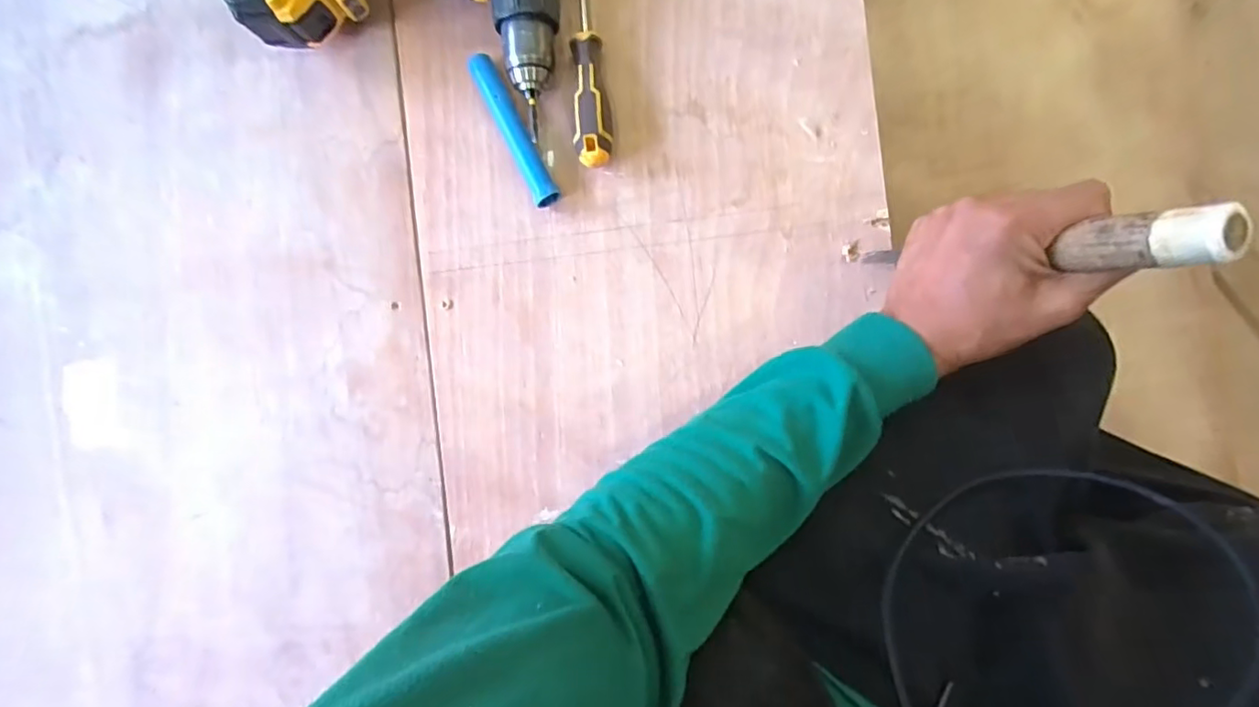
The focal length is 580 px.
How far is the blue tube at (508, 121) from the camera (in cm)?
49.3
